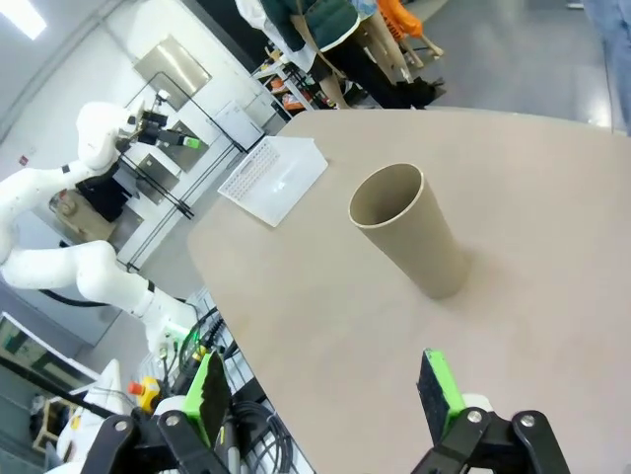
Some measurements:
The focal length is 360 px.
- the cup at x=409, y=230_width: 7.1 cm
